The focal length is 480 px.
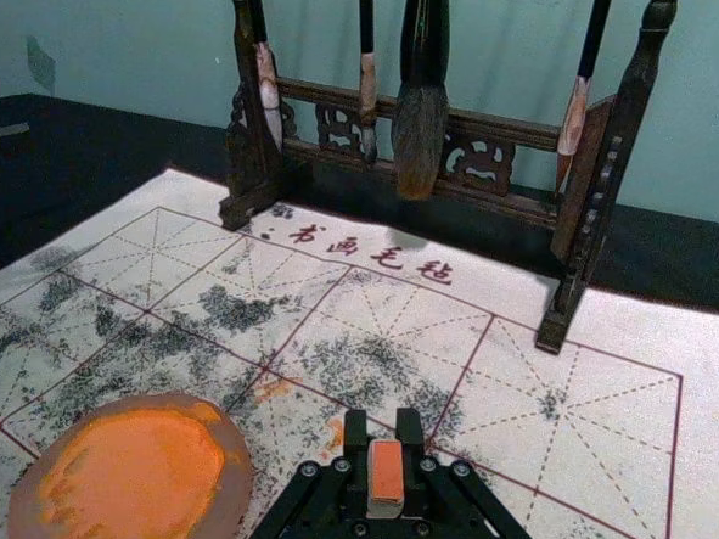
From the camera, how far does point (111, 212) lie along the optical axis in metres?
0.41

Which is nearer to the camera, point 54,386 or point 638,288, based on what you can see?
point 54,386

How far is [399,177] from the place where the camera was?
0.29m

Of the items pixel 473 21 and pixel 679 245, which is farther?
pixel 473 21

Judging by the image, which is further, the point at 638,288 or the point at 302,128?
the point at 302,128

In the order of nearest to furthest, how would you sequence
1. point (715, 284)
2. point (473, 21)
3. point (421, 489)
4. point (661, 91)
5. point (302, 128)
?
point (421, 489) < point (715, 284) < point (661, 91) < point (473, 21) < point (302, 128)

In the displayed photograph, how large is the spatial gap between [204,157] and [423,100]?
11.87 inches

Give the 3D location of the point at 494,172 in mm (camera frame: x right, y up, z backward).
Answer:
(80, 57, -282)

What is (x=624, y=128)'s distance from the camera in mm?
224

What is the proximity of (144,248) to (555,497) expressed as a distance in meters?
0.32

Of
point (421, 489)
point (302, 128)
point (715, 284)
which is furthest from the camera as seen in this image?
point (302, 128)

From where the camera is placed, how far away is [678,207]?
0.36 metres

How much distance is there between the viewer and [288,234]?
37.1cm

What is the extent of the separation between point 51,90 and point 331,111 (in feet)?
1.81

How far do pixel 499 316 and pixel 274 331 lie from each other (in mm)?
136

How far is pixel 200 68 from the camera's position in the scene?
513 millimetres

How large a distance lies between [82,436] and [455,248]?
0.819 feet

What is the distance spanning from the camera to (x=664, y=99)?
1.073 feet

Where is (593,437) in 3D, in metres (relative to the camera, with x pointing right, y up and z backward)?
(0.110, -0.079, -0.225)

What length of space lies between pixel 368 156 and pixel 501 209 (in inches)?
3.70

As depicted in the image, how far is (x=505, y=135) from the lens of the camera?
0.862 ft

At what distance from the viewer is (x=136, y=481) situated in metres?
0.21

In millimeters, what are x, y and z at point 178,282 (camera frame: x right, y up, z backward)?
(-126, -9, -333)
